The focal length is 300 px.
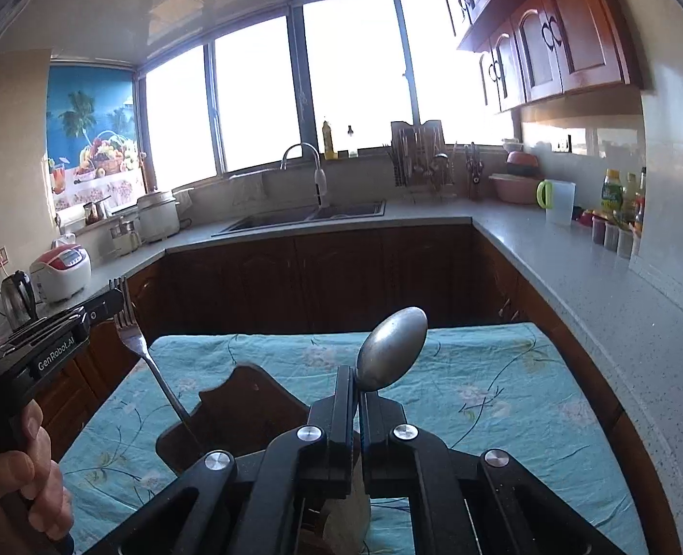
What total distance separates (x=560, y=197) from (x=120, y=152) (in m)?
2.59

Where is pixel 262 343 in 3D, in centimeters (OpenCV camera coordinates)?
(-14.5, 11.8, 51.7)

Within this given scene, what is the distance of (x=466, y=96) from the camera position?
1.45 m

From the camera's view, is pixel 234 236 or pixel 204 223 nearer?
pixel 234 236

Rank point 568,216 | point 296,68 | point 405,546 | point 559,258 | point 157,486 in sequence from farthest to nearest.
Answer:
point 296,68 → point 568,216 → point 559,258 → point 157,486 → point 405,546

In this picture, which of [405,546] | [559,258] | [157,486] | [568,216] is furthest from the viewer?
[568,216]

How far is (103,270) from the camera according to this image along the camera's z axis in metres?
1.18

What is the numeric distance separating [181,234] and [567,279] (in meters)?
1.80

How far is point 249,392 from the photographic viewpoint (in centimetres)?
18.2

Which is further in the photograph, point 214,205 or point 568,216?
point 214,205

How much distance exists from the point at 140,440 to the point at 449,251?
43.93 inches

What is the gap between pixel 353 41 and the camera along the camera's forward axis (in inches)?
56.30

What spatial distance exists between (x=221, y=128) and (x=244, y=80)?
1.215 feet

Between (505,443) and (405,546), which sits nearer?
(405,546)

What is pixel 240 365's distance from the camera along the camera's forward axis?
0.593ft

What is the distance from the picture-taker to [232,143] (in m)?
1.80

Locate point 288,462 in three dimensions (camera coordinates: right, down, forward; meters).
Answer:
(-0.014, 0.046, 0.064)

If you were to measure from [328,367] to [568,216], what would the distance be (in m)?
1.00

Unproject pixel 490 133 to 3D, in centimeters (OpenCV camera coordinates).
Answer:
(88.8, -89.0, 149.1)

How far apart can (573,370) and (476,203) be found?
3.540 ft

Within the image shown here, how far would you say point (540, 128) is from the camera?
3.948ft

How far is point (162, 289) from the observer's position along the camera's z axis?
4.207 ft

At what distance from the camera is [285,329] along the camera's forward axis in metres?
1.37
